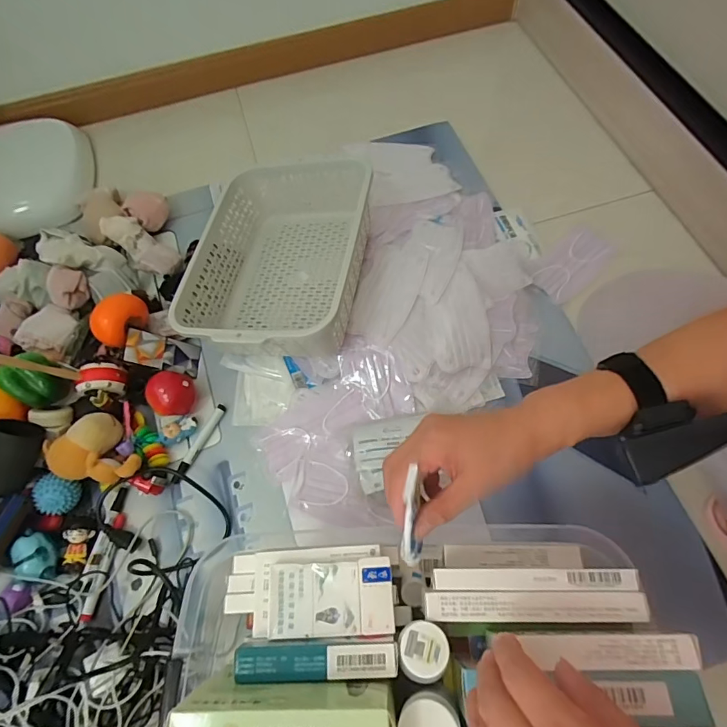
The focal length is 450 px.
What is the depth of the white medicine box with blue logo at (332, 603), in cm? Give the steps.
Edge pixels: (253, 613), (394, 608)
Physical size across the view ≈ 11.6 cm
Apparent size = √((394 − 253)² + (613 − 608)²) = 141 px
Distance from the camera = focal length × physical size / apparent size = 450 × 11.6 / 141 = 37.0 cm
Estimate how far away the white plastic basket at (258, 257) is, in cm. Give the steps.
Edge pixels: (188, 263), (362, 262)
Physical size across the view ≈ 28.2 cm
Apparent size = √((362 − 188)² + (263 − 262)²) = 174 px
Distance from the camera = focal length × physical size / apparent size = 450 × 28.2 / 174 = 72.9 cm
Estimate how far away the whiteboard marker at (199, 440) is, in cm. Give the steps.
Edge pixels: (224, 405), (175, 482)
Physical size across the view ≈ 13.7 cm
Apparent size = √((224 − 175)² + (482 − 405)²) = 91 px
Distance from the camera = focal length × physical size / apparent size = 450 × 13.7 / 91 = 67.7 cm
